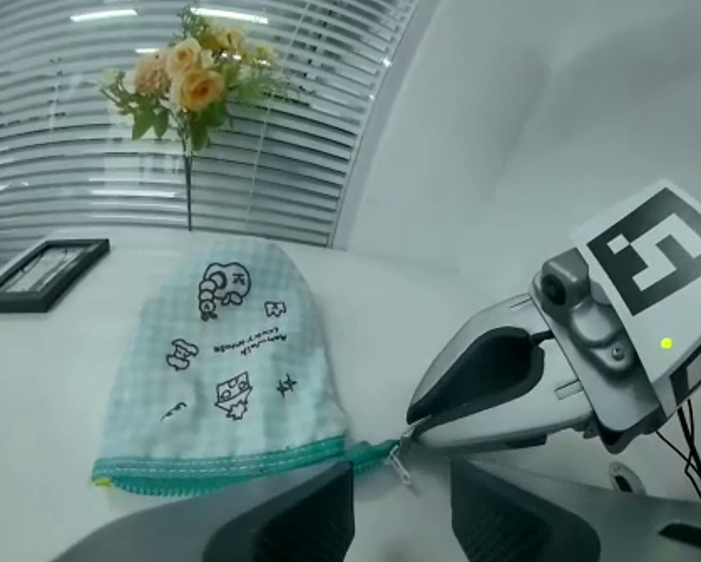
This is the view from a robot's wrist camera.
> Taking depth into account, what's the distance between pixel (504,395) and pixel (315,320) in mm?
155 millimeters
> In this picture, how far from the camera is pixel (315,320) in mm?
212 millimeters
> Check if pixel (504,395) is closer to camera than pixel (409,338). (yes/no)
Yes
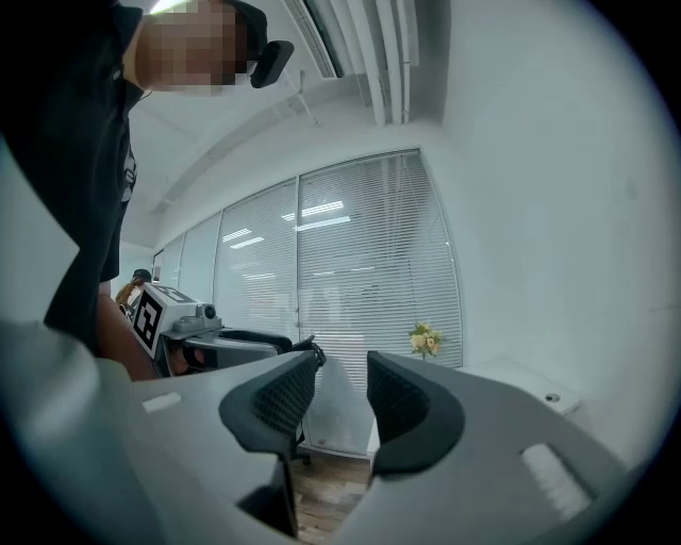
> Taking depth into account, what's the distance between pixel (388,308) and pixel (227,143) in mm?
3106 millimeters
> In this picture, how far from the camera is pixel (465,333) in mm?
814 millimeters
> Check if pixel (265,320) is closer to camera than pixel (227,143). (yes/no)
Yes
